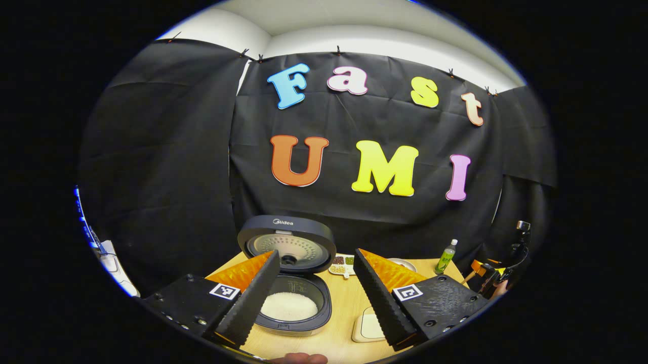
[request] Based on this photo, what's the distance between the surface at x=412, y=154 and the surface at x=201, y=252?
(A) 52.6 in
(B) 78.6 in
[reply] A
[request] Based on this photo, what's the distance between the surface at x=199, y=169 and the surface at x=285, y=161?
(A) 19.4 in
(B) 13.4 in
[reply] A
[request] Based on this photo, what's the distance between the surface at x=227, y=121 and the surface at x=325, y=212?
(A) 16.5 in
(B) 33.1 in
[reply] B
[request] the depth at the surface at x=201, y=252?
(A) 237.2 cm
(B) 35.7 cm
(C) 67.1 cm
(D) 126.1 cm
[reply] C
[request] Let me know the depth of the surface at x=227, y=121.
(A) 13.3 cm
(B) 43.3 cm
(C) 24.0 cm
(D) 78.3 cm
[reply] D
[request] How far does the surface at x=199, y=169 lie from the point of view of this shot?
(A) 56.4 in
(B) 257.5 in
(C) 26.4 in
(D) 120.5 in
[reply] C
